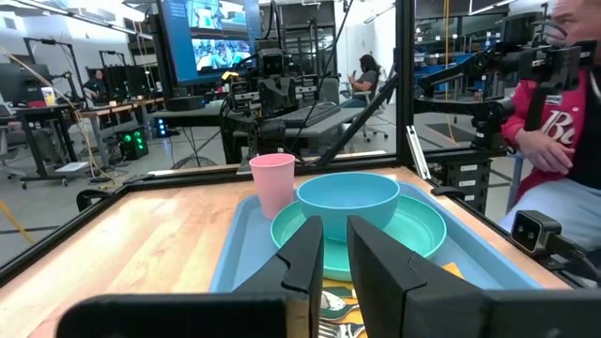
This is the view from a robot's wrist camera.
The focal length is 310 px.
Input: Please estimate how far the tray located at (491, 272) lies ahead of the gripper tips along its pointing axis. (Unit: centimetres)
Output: About 20.3 centimetres.
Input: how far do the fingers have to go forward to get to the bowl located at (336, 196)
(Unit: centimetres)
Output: About 37.1 centimetres.
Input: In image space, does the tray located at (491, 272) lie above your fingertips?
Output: No.
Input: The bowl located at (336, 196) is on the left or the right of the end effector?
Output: Right.
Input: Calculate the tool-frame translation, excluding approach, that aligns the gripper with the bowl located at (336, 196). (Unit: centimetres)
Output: 4.5 centimetres right, 15.8 centimetres down.
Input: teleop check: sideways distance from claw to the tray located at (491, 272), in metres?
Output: 0.216 metres right.
